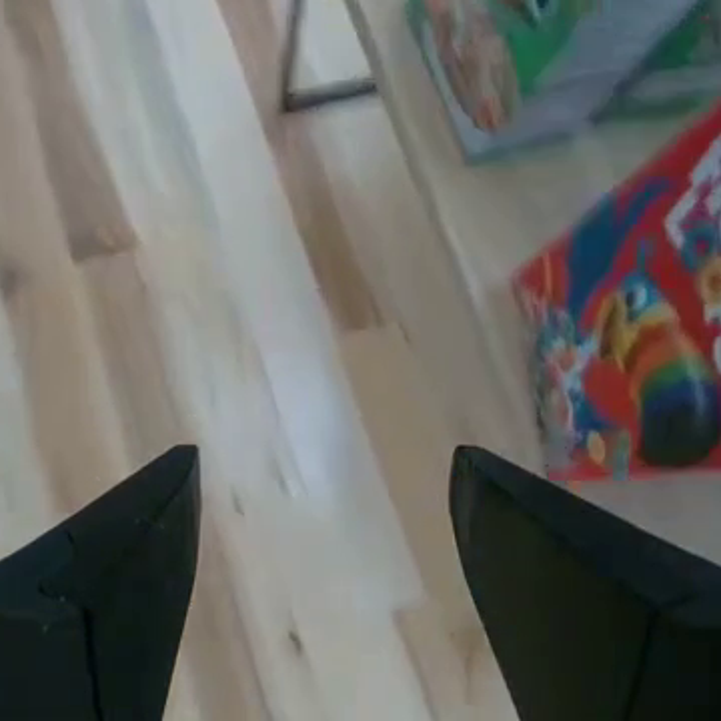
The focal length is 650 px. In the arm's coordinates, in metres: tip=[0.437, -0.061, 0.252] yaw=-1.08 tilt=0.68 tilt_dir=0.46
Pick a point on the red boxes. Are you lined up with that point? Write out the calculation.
Red boxes: at (711, 343)
Where the gripper would land if it went straight down: (273, 548)
Error right in the image ≈ 0.085 m
Error up in the image ≈ 0.032 m
Image right, in the arm's axes = (cos(yaw), sin(yaw)) = (cos(-1.08), sin(-1.08)) = (0.471, -0.882)
Image up, in the arm's axes = (-sin(yaw), cos(yaw)) = (0.882, 0.471)
Move = error right × image right + error up × image up = 0.085 × (0.471, -0.882) + 0.032 × (0.882, 0.471) = (0.068, -0.060) m
Target = tip + move = (0.437, -0.061) + (0.068, -0.060) = (0.505, -0.121) m
Length of the move = √(0.068² + (-0.060)²) = 0.091 m
Lined up (within 0.02 m)? 0.091 ≥ 0.02, so no
